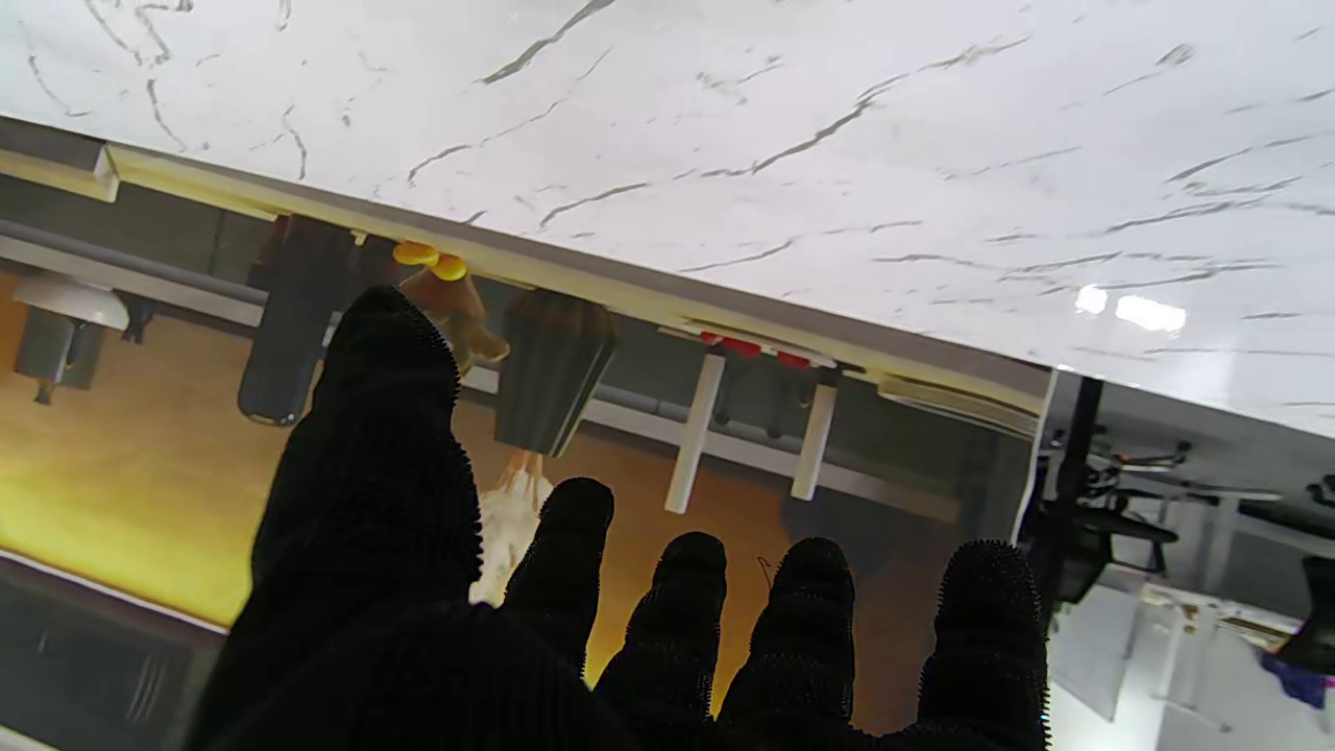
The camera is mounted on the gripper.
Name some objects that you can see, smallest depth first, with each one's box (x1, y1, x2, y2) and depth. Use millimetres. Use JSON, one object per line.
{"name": "black cylindrical object", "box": [494, 290, 615, 457], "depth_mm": 656}
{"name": "plush toy with yellow feet", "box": [393, 241, 510, 376], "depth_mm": 674}

